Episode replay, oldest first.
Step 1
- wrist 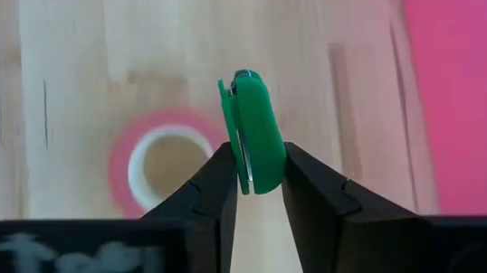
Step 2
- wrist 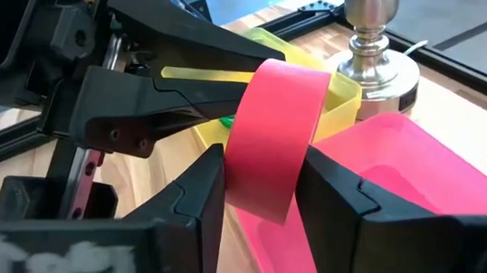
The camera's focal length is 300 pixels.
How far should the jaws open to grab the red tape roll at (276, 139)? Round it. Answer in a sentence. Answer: It measures about 0.02 m.
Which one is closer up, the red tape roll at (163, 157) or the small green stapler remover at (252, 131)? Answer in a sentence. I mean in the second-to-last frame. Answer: It's the small green stapler remover.
